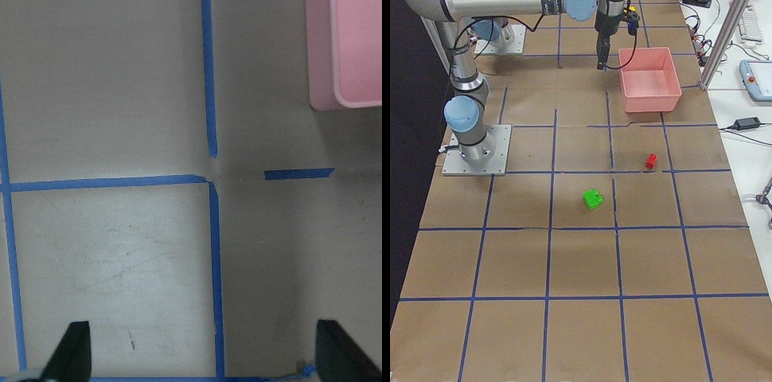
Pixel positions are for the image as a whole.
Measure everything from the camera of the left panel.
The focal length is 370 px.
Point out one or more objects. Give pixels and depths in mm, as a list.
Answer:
- box [366, 80]: 388 mm

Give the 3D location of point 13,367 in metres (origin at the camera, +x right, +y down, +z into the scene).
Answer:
(-0.222, 0.220, 0.457)

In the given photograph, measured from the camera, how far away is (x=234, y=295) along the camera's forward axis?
43.1cm

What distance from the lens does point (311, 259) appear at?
16.57 inches

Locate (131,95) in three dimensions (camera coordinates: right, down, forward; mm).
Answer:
(-64, -104, 402)

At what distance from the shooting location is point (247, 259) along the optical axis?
0.424m

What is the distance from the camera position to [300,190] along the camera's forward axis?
1.344ft

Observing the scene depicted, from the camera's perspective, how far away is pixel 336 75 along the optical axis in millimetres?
301

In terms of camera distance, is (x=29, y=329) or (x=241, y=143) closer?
(x=241, y=143)

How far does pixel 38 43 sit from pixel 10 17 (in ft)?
0.133

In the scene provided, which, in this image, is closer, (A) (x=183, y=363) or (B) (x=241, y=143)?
(B) (x=241, y=143)

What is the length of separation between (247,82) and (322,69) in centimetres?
8.0

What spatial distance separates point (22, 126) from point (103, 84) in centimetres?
10.5

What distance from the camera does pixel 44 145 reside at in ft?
1.363

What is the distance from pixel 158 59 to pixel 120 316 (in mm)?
298

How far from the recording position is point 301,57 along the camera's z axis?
15.25 inches

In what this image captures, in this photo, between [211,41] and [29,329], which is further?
[29,329]

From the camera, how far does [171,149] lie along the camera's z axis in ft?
1.343
